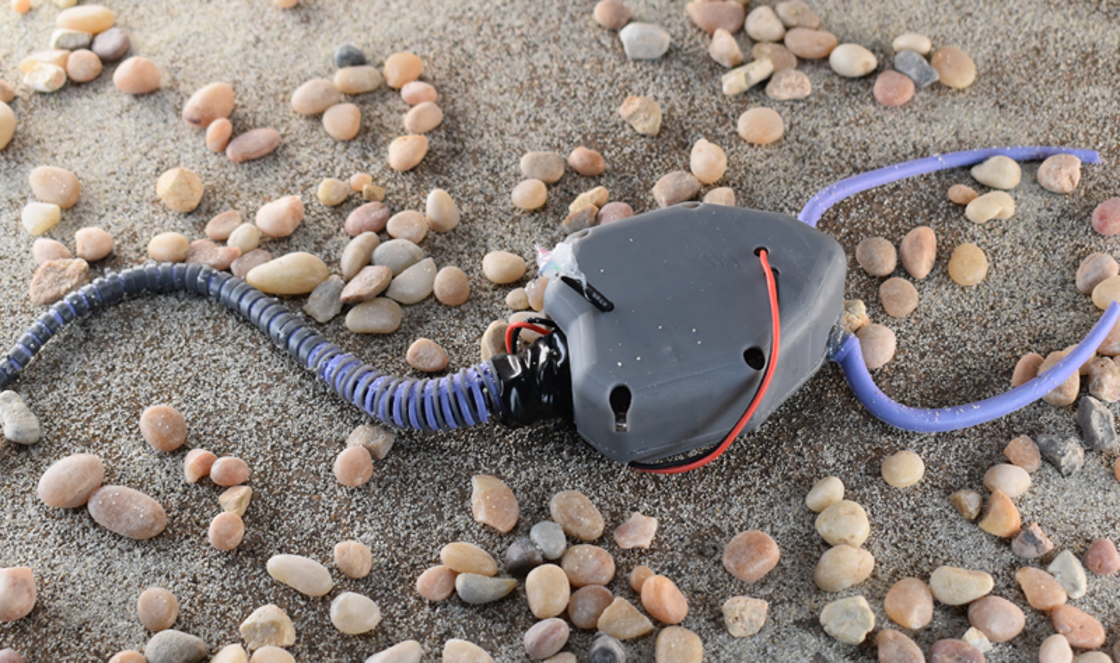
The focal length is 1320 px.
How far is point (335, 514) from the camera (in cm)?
25.0
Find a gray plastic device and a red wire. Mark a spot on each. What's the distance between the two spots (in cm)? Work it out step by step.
Gray plastic device: at (690, 323), depth ≈ 23.9 cm
Red wire: at (760, 389), depth ≈ 23.7 cm
Difference in the image plane ≈ 1.7 cm
Depth difference = 23.9 − 23.7 = 0.2 cm
Distance = √(difference in the image plane² + depth difference²) = √(1.7² + 0.2²) = 1.7 cm
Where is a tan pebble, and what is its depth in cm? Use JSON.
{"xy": [126, 512], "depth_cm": 24.4}
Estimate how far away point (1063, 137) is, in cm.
30.1
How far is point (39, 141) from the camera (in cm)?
30.8
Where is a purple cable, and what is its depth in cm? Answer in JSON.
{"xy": [928, 167], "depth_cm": 29.4}
